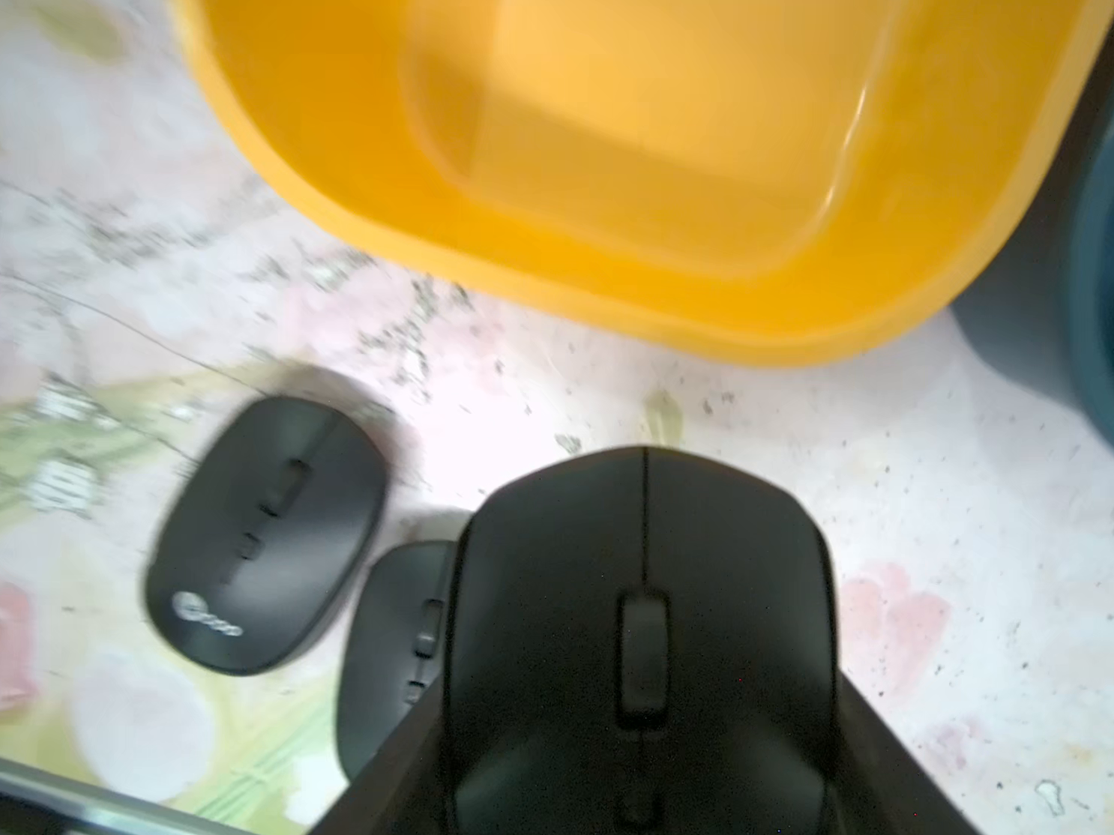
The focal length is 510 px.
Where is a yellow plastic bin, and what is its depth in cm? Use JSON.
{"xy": [724, 156], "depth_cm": 15.2}
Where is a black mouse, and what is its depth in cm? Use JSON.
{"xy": [270, 525], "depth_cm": 15.5}
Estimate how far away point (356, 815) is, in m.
0.062
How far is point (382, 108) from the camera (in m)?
0.137
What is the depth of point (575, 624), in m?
0.067
